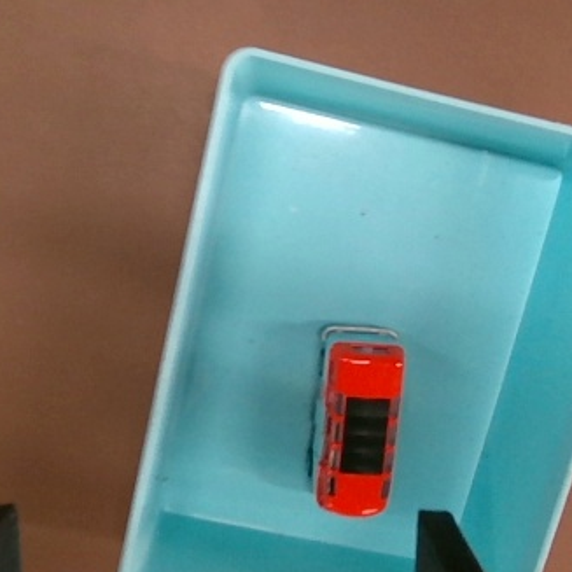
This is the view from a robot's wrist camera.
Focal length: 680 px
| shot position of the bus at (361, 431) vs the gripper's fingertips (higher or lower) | higher |
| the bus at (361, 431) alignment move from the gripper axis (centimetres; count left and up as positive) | (-6.9, -6.0) |
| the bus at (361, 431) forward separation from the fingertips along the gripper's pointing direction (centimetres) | 24.2 |
